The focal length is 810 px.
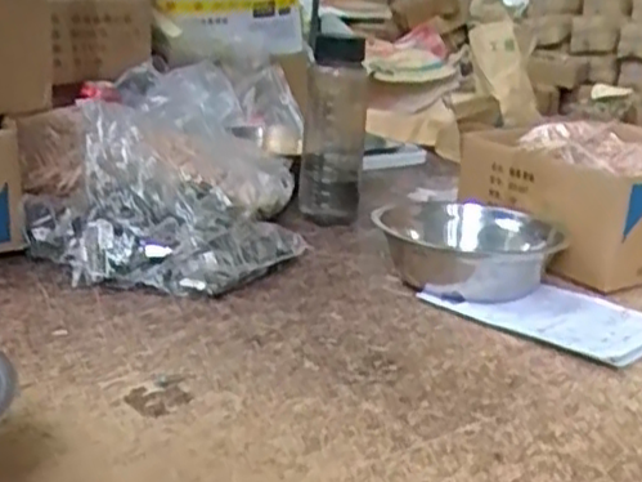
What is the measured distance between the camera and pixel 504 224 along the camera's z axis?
92.9 centimetres

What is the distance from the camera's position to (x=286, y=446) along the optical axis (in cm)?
55.9

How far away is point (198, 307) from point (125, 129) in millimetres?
227

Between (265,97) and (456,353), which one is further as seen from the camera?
(265,97)

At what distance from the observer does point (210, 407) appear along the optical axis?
0.602 m

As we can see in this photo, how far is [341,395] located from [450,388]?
0.306 feet

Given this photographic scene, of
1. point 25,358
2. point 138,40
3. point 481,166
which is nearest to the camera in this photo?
point 25,358

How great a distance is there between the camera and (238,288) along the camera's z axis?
2.731 feet

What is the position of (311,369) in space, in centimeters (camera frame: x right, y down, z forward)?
(-0.7, 10.6, 67.6)

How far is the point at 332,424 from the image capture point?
1.958 feet

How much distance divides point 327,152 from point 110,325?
0.450 metres

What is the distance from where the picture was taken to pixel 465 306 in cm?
82.1

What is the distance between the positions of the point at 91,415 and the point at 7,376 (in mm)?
99

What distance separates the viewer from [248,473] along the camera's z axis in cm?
53.0

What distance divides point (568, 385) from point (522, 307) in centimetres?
14.2

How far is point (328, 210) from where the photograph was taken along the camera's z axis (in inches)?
42.47

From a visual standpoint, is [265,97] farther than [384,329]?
Yes

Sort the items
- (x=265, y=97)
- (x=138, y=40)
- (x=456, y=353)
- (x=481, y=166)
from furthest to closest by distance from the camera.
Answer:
(x=265, y=97), (x=138, y=40), (x=481, y=166), (x=456, y=353)

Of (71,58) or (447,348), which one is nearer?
(447,348)

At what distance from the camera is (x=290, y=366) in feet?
2.203

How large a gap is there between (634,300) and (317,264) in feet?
1.153

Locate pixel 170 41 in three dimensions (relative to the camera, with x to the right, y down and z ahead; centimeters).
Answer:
(-30.0, -39.6, 162.8)

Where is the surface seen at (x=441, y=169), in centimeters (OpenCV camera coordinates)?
(22.4, -13.2, 150.0)
